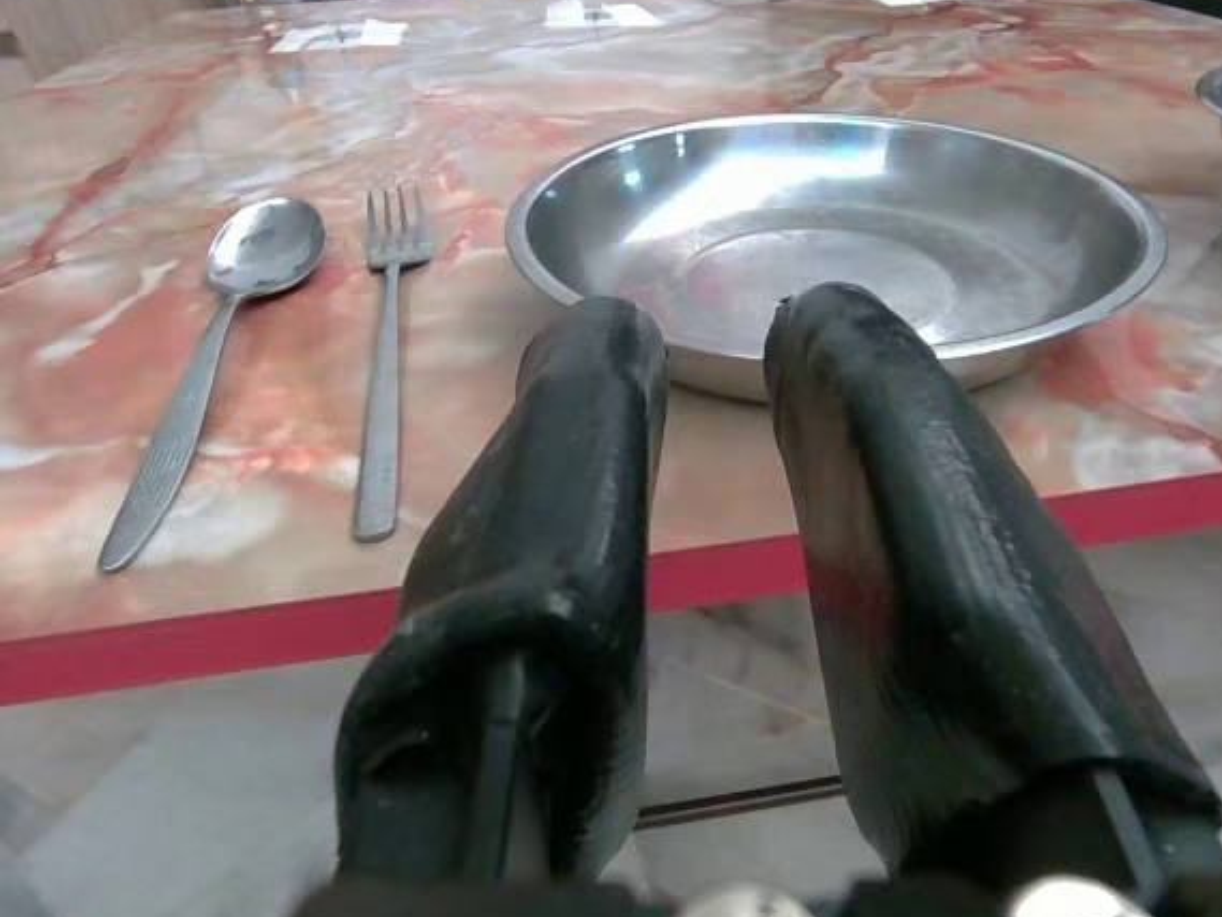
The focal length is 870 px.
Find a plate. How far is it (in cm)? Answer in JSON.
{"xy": [836, 235], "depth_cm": 30.2}
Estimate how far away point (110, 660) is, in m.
0.177
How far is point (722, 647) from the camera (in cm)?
114.2
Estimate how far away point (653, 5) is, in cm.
79.3
